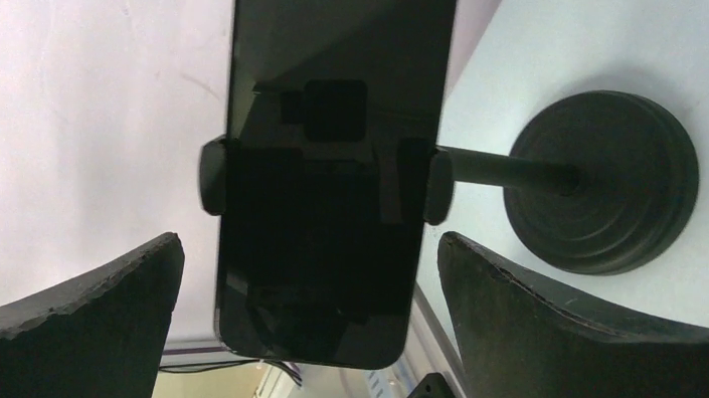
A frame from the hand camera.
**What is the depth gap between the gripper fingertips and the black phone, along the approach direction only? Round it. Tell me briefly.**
Roughly 2 cm.

